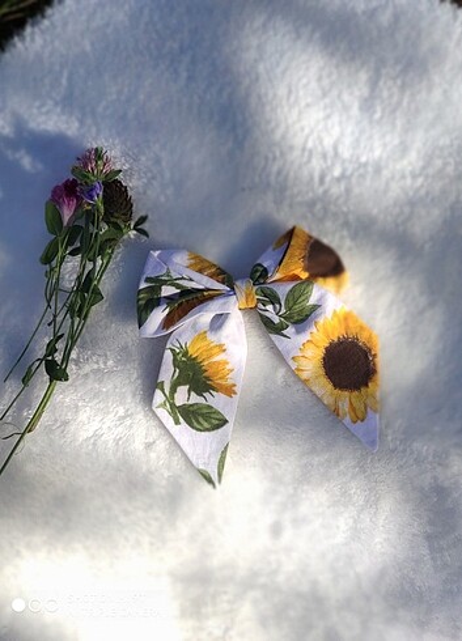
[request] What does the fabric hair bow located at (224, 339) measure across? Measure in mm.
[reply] The fabric hair bow located at (224, 339): about 124 millimetres.
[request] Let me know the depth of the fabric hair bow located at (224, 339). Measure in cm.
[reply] Approximately 58.7 centimetres.
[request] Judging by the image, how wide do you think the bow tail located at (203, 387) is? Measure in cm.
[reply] That'd be about 4.3 centimetres.
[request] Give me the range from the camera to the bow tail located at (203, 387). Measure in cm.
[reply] About 59.1 centimetres from the camera.
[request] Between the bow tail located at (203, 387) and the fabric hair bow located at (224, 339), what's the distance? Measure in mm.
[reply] I'd say 28 millimetres.
